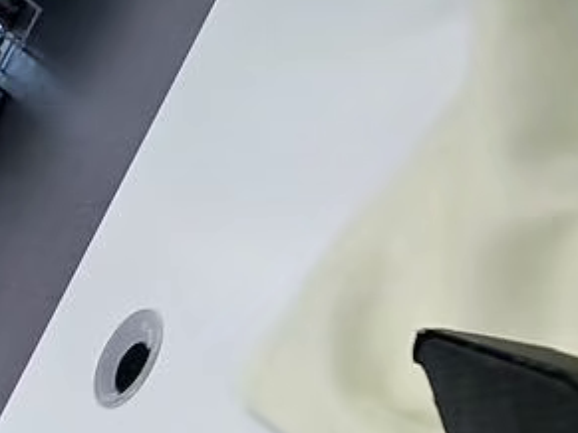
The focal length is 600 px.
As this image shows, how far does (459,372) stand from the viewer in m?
0.088

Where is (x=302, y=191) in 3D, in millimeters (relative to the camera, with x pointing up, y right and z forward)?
(12, 6, 335)

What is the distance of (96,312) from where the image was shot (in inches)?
17.49

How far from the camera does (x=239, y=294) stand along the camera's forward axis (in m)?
0.319

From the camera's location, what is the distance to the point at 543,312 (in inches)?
7.50

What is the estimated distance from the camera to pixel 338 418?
0.716 ft

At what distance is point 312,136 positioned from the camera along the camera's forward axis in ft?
1.193

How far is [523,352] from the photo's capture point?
0.260 ft

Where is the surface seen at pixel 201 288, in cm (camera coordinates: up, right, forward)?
(-4.1, -5.0, 35.0)

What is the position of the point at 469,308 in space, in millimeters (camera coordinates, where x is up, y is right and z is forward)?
(-31, 58, 210)

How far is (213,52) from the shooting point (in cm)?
57.0

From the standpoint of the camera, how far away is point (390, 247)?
25.5 cm

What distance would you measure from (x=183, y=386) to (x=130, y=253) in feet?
0.600
